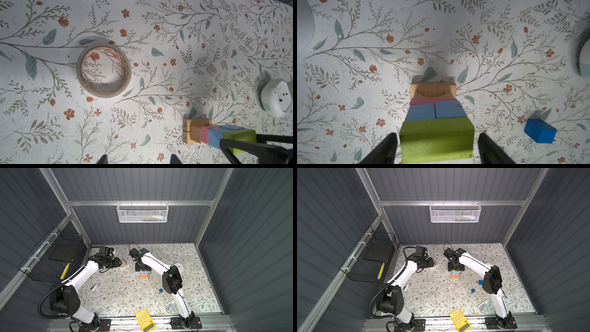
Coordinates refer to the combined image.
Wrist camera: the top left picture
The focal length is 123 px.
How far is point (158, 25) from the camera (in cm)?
28.1
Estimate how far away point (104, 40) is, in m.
0.237
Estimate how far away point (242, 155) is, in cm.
35.1
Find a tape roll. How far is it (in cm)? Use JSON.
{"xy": [104, 70], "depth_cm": 23.4}
